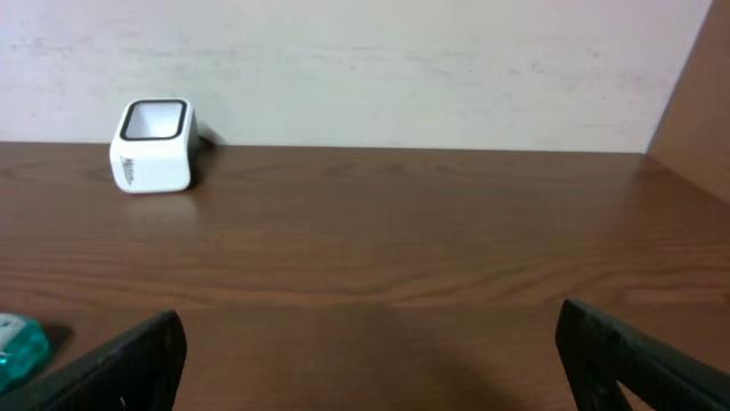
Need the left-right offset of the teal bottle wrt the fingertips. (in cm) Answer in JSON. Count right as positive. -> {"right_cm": -22.2}
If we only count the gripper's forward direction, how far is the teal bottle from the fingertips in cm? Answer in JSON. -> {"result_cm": 10.8}
